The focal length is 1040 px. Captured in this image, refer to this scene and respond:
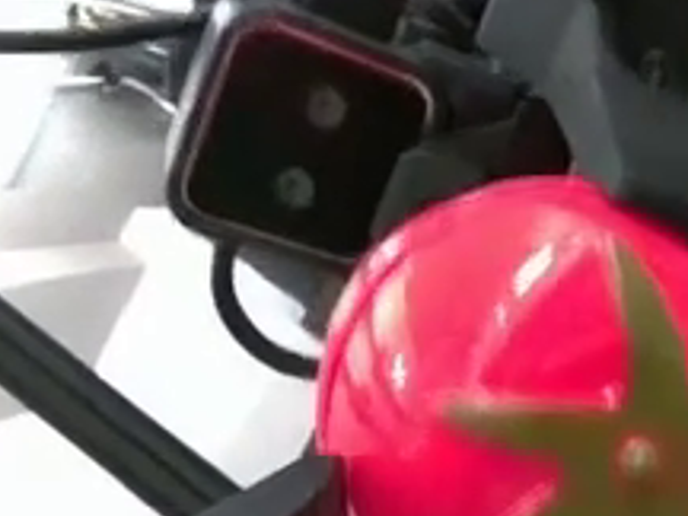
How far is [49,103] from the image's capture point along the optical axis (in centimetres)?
312.6

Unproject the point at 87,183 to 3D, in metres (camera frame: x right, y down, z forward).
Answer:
(-0.770, -0.227, 3.440)

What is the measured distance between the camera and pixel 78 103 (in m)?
3.232

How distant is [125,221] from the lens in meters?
3.691

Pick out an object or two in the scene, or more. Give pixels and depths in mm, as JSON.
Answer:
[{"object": "tomato", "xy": [539, 418], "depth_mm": 98}, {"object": "green star calyx", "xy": [609, 450], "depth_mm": 97}]

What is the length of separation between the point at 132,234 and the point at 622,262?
3.717 m

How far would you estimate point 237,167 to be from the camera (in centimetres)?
20.7

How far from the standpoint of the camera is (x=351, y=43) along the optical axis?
8.00 inches

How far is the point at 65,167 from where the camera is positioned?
3.325 metres

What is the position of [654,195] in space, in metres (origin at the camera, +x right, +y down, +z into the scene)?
(0.036, -0.007, 0.115)

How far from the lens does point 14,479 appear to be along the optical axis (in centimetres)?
341.4

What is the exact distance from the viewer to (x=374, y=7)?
0.219 meters

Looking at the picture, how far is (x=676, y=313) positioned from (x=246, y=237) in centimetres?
12.2

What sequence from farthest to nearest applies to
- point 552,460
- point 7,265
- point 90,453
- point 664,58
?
point 7,265 > point 90,453 > point 664,58 > point 552,460

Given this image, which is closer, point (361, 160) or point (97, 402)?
point (361, 160)

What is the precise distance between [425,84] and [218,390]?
11.127 ft

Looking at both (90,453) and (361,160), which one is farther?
(90,453)

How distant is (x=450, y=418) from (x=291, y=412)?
351.2 centimetres
